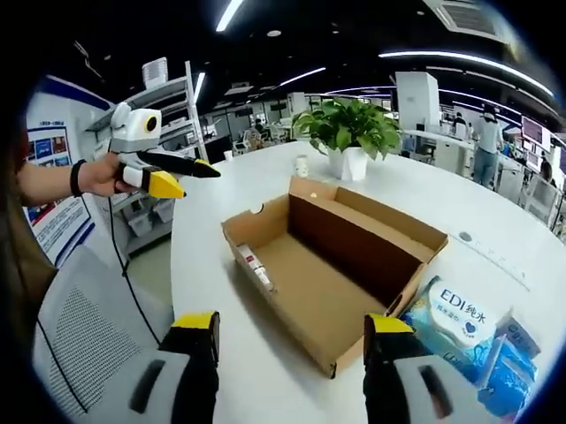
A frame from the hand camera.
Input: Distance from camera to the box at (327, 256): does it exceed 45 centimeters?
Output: No
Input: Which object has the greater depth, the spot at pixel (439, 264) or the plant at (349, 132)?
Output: The plant at (349, 132)
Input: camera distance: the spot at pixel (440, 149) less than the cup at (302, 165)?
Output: No
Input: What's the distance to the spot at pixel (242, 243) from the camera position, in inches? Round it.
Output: 14 inches
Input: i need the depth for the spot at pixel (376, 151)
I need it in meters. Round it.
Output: 0.54 meters
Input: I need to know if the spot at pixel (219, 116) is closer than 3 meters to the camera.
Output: No
